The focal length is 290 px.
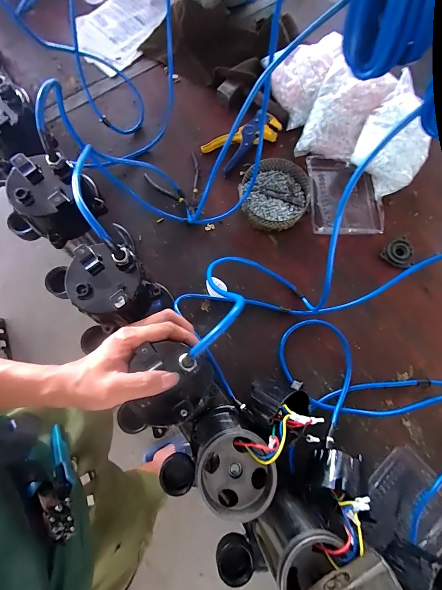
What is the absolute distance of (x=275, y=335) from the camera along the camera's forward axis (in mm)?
551

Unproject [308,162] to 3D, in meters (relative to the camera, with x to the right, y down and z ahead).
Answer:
(0.178, -0.268, 0.591)

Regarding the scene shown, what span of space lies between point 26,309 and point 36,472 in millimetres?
1759

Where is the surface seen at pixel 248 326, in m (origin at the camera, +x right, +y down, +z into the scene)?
(0.052, 0.061, 0.555)

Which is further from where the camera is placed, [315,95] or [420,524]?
[315,95]

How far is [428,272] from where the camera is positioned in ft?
1.941

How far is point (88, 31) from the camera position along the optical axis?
71.2 cm

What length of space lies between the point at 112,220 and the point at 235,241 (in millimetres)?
249

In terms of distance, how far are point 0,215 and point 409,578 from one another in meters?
2.031

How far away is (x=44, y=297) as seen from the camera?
6.034 feet

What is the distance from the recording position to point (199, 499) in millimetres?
1331

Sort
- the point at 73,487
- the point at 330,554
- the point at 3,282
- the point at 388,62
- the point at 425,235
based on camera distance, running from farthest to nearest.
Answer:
the point at 3,282
the point at 425,235
the point at 73,487
the point at 330,554
the point at 388,62

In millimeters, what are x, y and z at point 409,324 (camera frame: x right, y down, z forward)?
(367, 57, 569)

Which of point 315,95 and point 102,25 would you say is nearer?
point 315,95

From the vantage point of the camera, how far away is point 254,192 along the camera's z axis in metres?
0.606

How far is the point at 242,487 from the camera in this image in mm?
341

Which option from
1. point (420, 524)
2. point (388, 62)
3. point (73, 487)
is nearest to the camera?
point (388, 62)

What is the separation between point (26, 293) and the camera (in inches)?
71.30

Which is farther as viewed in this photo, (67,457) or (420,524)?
(420,524)

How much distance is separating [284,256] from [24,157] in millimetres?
449

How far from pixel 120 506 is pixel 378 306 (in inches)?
22.84

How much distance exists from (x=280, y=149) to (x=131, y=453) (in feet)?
3.806

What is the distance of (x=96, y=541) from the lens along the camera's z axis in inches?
16.59
